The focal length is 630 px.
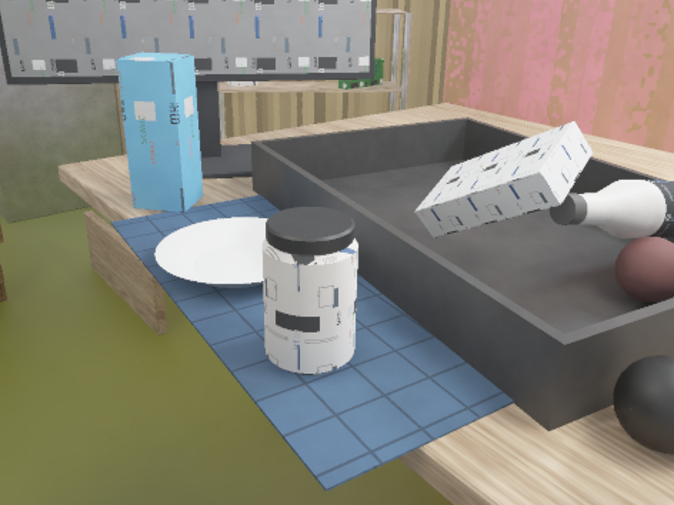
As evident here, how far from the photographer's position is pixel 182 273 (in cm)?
65.4

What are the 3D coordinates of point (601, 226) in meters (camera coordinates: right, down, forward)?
(0.260, -0.026, 0.619)

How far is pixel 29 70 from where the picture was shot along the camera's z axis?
0.94 m

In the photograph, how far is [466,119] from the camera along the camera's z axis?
1.08 meters

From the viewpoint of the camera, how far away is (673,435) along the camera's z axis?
0.42 metres

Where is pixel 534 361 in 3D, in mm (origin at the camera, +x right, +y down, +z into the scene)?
(145, 80, 467)

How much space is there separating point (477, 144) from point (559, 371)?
0.68m

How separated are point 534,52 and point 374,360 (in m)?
1.04

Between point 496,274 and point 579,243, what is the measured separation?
15.3 centimetres

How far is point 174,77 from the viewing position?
77.7 centimetres

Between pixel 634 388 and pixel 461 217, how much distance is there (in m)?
0.26

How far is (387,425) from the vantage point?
0.47 meters

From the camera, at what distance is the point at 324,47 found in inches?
40.11

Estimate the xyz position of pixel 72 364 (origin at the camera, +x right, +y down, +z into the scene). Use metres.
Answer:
(-0.820, 0.346, 1.964)

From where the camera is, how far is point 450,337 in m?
0.56

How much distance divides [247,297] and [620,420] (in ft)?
1.16

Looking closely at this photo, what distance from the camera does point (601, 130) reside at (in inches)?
50.29

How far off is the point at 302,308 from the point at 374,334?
0.12 m
